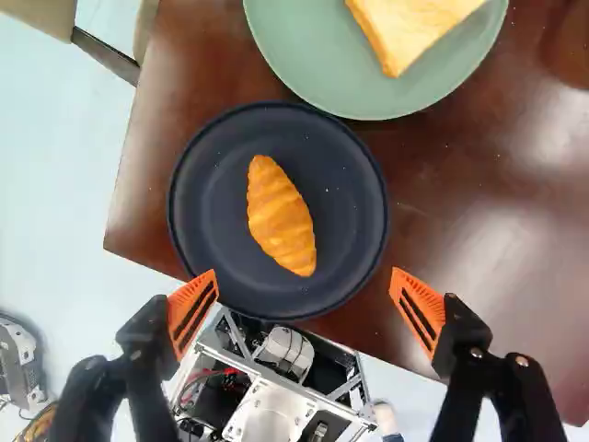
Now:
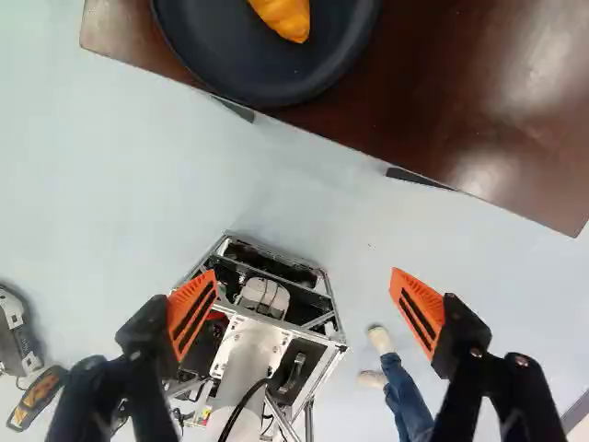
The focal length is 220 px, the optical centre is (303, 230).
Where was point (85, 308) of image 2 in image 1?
[93, 351]
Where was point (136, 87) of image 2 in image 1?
hidden
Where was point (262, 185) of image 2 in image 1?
hidden
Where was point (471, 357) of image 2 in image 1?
on the gripper
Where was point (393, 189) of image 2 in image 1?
hidden
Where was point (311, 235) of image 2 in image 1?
hidden
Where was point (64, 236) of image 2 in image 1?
[83, 284]
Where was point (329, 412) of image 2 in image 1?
out of view
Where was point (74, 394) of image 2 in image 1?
on the gripper
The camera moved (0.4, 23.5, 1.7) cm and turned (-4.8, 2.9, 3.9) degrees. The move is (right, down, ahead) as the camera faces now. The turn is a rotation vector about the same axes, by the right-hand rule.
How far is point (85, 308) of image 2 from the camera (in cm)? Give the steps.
Same point in image 1: (93, 351)
Lens distortion: too large to triangulate
Depth ≈ 117.6 cm
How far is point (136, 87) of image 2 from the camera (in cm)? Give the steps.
Same point in image 1: hidden, so can't triangulate
Depth ≈ 83.9 cm
